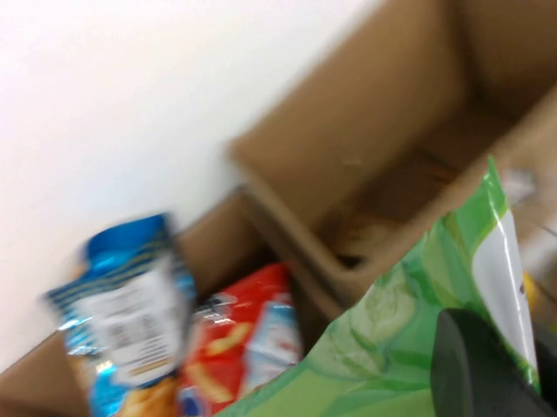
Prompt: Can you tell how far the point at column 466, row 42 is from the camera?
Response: 20.2 in

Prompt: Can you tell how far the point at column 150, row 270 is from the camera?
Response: 16.4 in

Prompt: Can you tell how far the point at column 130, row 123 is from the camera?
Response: 16.2 in

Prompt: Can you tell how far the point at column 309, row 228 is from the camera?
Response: 22.8 in

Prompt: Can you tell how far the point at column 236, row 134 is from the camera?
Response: 18.4 in

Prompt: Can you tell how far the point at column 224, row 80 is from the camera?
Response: 16.9 in

